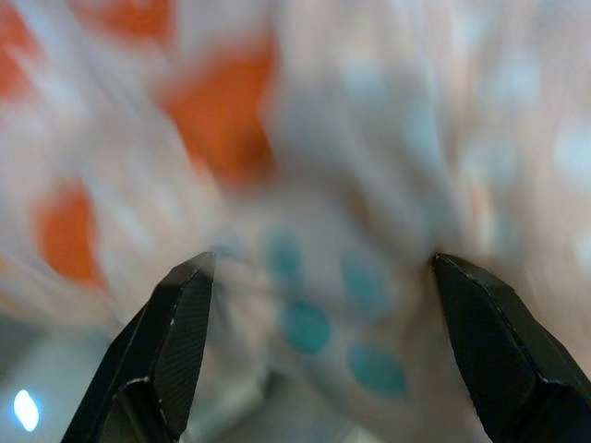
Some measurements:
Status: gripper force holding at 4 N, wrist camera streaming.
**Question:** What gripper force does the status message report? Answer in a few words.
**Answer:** 4 N

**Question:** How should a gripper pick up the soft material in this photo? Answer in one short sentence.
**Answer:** Pinch a raised fold gently and lift slowly so the cloth doesn't snag or stretch.

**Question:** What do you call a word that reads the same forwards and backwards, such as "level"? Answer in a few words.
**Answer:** A palindrome

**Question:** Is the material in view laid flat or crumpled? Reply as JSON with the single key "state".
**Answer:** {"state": "crumpled"}

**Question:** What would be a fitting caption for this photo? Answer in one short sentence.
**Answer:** Two black gripper fingers reach towards a pale cloth with orange patches and teal dots.

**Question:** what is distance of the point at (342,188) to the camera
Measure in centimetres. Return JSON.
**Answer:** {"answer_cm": 9.4}

